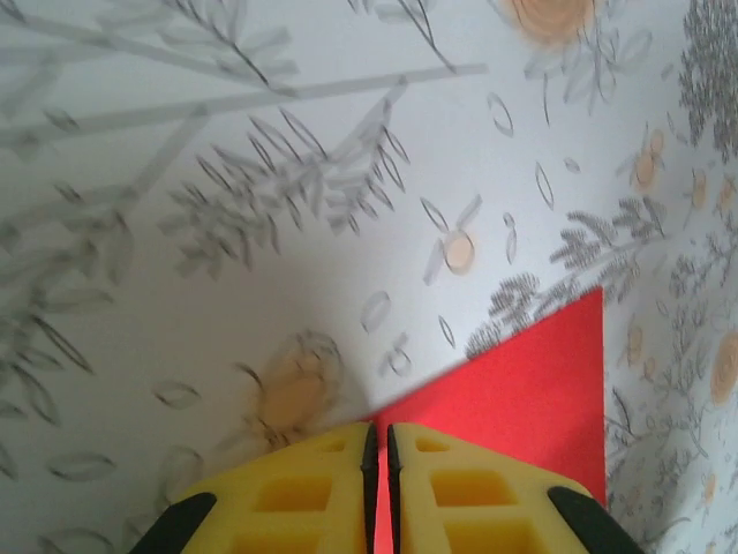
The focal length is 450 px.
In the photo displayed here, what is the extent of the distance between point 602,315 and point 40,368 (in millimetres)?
147

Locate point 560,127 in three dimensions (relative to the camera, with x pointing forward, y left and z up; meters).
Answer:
(0.119, -0.050, 0.040)

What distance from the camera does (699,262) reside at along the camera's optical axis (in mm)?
187

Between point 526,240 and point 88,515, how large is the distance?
0.351 feet

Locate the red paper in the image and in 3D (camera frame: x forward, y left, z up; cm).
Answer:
(519, 394), at (12.6, -4.1, -3.3)

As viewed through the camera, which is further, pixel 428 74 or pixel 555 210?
pixel 555 210

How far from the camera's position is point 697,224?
0.589 feet

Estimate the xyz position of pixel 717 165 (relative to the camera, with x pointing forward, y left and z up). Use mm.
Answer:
(184, -143, 46)

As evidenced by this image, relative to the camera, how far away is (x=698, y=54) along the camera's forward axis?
0.160 metres

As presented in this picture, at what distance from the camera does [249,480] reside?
0.217 ft

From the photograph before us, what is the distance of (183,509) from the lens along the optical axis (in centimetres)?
5.9

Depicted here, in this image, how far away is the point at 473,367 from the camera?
0.112 m

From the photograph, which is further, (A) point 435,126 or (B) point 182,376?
(A) point 435,126

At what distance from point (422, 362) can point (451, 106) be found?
56 mm

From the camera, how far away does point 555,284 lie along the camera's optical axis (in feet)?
0.418

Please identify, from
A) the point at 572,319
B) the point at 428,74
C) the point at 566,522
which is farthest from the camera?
the point at 572,319

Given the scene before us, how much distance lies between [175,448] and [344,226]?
48 millimetres

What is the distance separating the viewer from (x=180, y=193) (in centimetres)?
6.8
